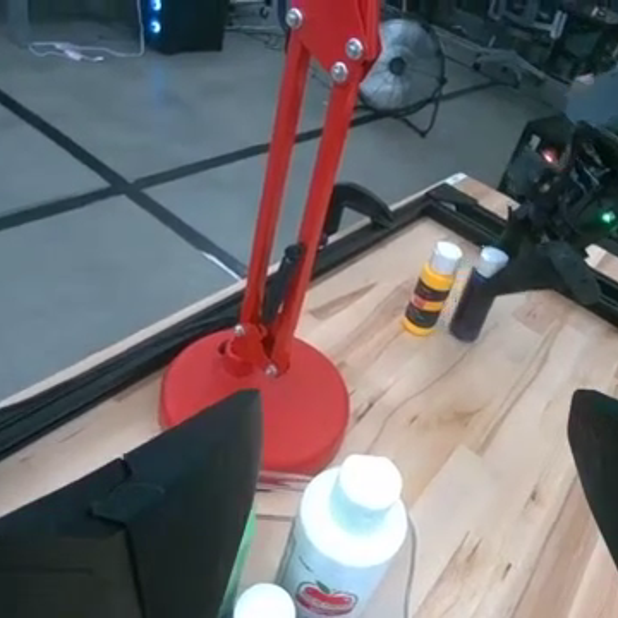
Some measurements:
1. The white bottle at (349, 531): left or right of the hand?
left
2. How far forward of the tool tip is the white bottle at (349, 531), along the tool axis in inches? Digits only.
3.7
